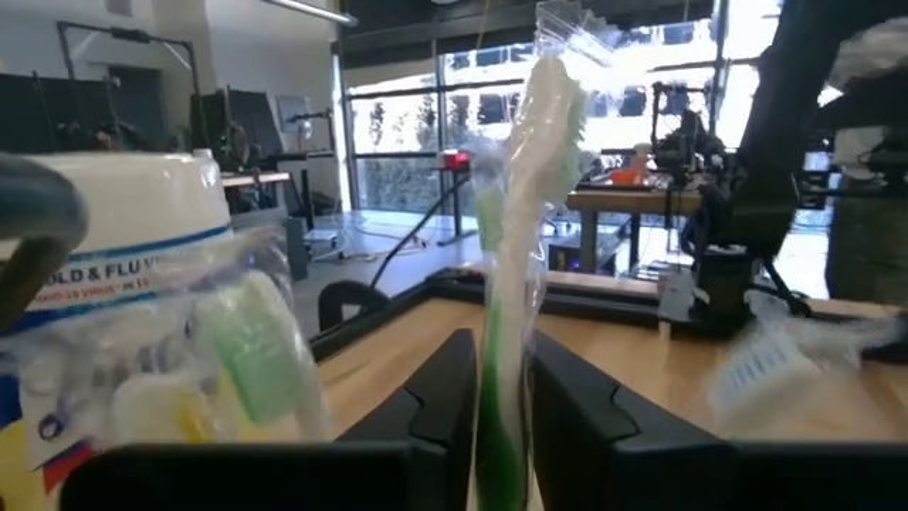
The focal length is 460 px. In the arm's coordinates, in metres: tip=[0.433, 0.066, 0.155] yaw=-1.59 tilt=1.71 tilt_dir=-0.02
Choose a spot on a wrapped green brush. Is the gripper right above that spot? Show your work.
Wrapped green brush: pixel (514, 270)
Where the gripper would land: (499, 339)
Gap right in the image ≈ 0.001 m
Gap up in the image ≈ -0.011 m (as if seen from straight overhead; perspective puts the point's pixel above the landing spot)
Image right, in the arm's axes = (cos(yaw), sin(yaw)) = (cos(-1.59), sin(-1.59)) = (-0.019, -1.000)
Image up, in the arm's axes = (-sin(yaw), cos(yaw)) = (1.000, -0.019)
Move = gap right × image right + gap up × image up = 0.001 × (-0.019, -1.000) + (-0.011) × (1.000, -0.019) = (-0.011, -0.001) m
Target = tip + move = (0.433, 0.066) + (-0.011, -0.001) = (0.422, 0.065) m
Distance to move = √((-0.011)² + (-0.001)²) = 0.011 m
Lined up (within 0.02 m)? 0.011 < 0.02, so yes
